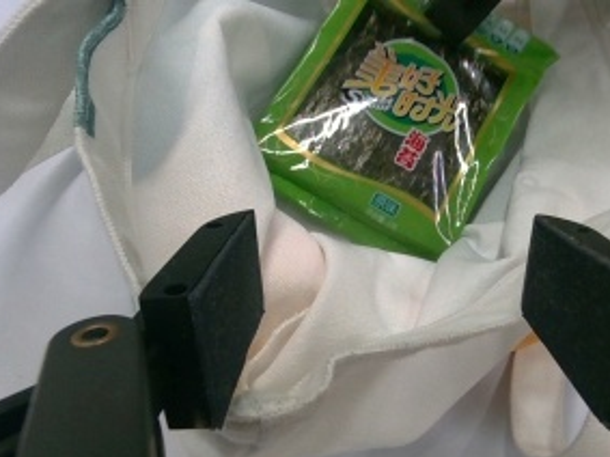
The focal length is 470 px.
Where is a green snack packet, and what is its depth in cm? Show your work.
Location: (389, 126)
Edge pixels: (305, 54), (497, 174)
Apparent size = √((497 − 305)² + (174 − 54)²) = 226 px
Physical size ≈ 11.3 cm
Depth = focal length × physical size ÷ apparent size = 470 × 11.3 ÷ 226 = 23.5 cm
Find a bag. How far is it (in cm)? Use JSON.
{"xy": [169, 132], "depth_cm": 14.5}
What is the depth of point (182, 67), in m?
0.15
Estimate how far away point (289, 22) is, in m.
0.21
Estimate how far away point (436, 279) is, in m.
0.18
